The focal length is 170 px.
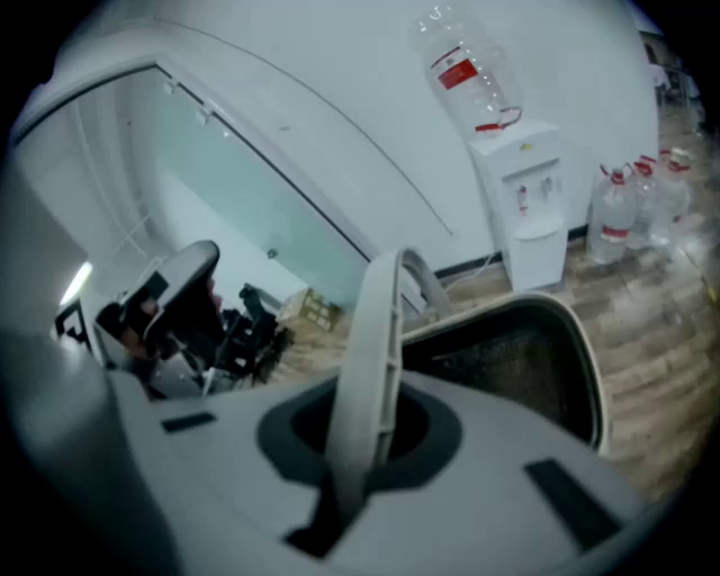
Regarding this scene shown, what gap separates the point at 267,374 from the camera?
7.062ft

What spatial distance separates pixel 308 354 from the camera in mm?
1832

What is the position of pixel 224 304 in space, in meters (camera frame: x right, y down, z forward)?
(-3.006, 0.432, 3.078)

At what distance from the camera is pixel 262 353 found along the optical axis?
2397 millimetres

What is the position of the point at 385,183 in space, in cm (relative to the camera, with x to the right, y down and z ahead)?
(11.6, -51.7, 79.4)

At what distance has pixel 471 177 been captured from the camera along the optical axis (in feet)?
2.092

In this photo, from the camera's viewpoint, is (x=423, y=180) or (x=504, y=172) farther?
(x=423, y=180)

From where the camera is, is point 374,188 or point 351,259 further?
point 351,259

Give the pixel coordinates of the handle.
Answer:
(378, 326)

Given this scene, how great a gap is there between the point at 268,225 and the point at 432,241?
1.034 meters

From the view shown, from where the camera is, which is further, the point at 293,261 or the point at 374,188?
the point at 293,261

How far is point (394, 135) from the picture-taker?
601 mm

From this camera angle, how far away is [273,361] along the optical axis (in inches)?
88.56

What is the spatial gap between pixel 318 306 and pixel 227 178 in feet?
4.551

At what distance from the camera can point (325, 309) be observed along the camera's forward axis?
181.9 cm

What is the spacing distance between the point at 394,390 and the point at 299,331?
7.111ft

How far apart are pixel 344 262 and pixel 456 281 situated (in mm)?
766

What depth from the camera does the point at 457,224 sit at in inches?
33.40
